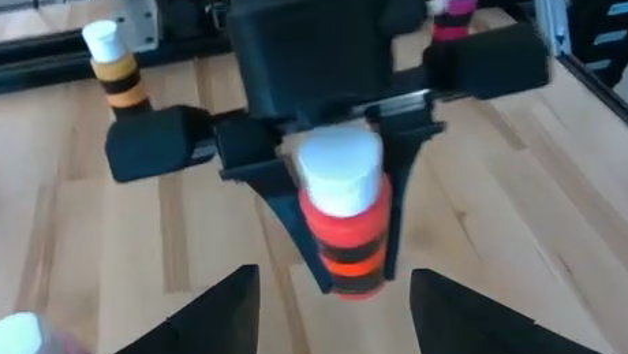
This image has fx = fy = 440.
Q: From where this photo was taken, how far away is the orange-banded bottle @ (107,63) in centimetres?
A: 34.6
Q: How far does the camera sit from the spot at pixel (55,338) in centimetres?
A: 18.3
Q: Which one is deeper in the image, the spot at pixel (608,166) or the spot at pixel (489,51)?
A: spot at pixel (608,166)
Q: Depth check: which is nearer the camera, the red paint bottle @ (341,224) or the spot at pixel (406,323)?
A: red paint bottle @ (341,224)
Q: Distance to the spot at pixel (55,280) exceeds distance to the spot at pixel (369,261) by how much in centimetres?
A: 12.4
